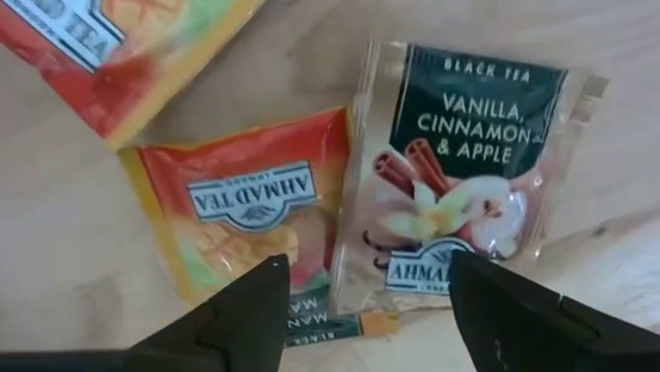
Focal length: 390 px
Input: In this photo, does the spot at pixel (x=61, y=106) lie less than 8cm from the point the shot was taken from? Answer in JSON.
Output: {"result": false}
Input: How far from the camera would you say the spot at pixel (x=552, y=237) is? [cm] Answer in JSON.
Output: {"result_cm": 11.6}
Input: What's the depth to the spot at pixel (x=591, y=135)? [cm] Answer in JSON.
Output: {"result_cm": 10.4}
Input: How distant is the spot at pixel (x=269, y=191) from the spot at pixel (x=596, y=156)? [cm] Answer in JSON.
Output: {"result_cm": 9.1}
Input: Report the depth value at the spot at pixel (x=412, y=346). [cm] Answer in JSON.
Output: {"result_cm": 13.2}
Input: Work out how far the spot at pixel (x=269, y=191) is from the camera's viewpoint. [cm] Answer in JSON.
Output: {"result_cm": 10.7}
Input: please estimate depth for the spot at pixel (x=405, y=41)
[cm] Answer in JSON.
Output: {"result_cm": 9.6}
